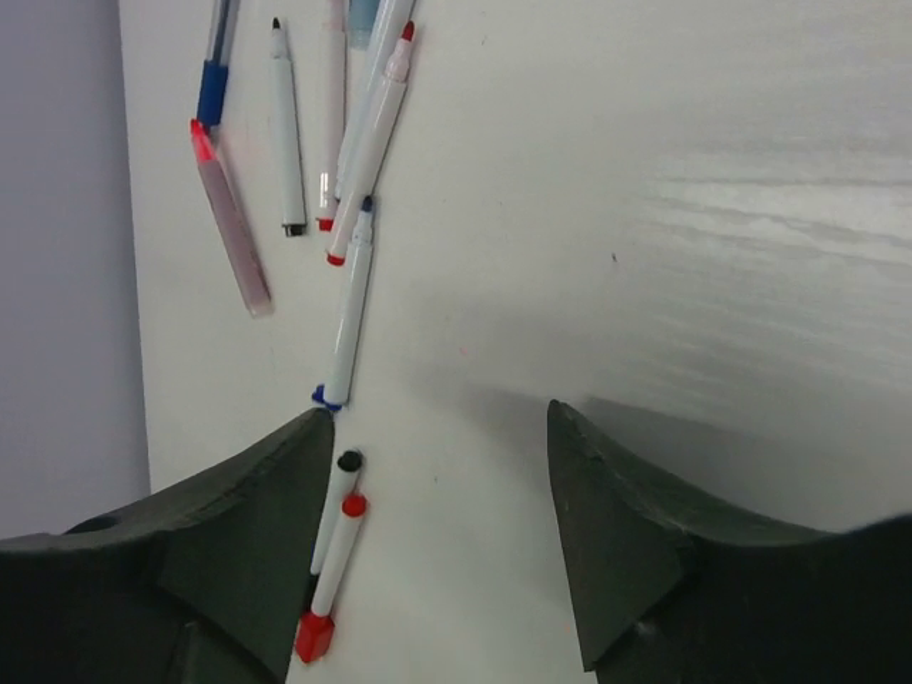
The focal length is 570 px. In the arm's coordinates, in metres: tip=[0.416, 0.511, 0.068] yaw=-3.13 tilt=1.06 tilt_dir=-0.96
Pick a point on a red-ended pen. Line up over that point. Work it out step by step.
Red-ended pen: pixel (235, 235)
Spot straight below the gripper: (504, 406)
Error right in the image ~ -0.158 m
Error up in the image ~ 0.065 m
Image right, in the arm's axes = (cos(yaw), sin(yaw)) = (cos(-3.13), sin(-3.13)) = (-1.000, -0.012)
Image up, in the arm's axes = (-sin(yaw), cos(yaw)) = (0.012, -1.000)
Move = error right * image right + error up * image up = -0.158 * (-1.000, -0.012) + 0.065 * (0.012, -1.000) = (0.159, -0.063) m
Target = tip + move = (0.416, 0.511) + (0.159, -0.063) = (0.575, 0.448) m
Distance to move = sqrt(0.159**2 + (-0.063)**2) = 0.171 m
Lined up to begin with (within 0.02 m)? 0.171 >= 0.02, so no
